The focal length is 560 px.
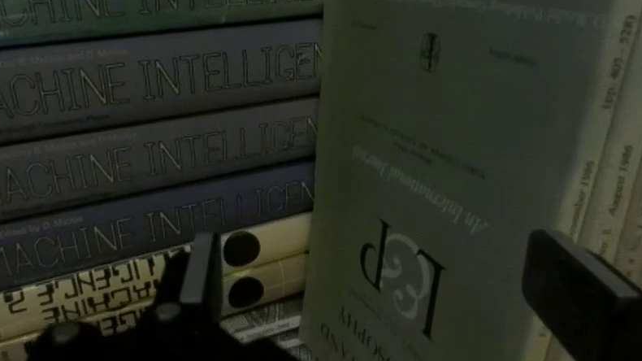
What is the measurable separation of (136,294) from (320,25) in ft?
0.59

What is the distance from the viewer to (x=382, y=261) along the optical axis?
272mm

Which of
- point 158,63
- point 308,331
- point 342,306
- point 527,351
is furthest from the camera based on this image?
point 308,331

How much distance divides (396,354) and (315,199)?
103 mm

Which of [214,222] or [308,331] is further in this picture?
[308,331]

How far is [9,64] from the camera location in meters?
0.23

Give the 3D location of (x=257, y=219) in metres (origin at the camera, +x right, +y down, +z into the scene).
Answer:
(-0.038, 0.023, 0.329)

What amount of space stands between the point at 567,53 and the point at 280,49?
15.5cm

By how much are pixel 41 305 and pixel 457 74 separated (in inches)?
9.34

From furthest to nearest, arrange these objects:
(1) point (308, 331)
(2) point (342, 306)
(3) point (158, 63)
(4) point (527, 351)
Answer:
(1) point (308, 331) → (2) point (342, 306) → (3) point (158, 63) → (4) point (527, 351)

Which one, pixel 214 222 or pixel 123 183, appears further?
pixel 214 222

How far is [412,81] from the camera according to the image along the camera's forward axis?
237 mm

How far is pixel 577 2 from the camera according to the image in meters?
0.17

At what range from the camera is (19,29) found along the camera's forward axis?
9.07 inches

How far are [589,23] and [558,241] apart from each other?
62 mm

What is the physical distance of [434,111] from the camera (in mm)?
226

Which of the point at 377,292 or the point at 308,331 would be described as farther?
the point at 308,331

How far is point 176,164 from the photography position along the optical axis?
0.29 m

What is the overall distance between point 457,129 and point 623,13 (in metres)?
0.07

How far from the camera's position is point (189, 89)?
27.5cm

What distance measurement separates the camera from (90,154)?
0.27 m

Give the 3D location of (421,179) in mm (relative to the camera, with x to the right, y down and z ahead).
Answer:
(41, 0, 238)

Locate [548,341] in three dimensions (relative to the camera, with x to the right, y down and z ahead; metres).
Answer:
(0.076, 0.054, 0.195)
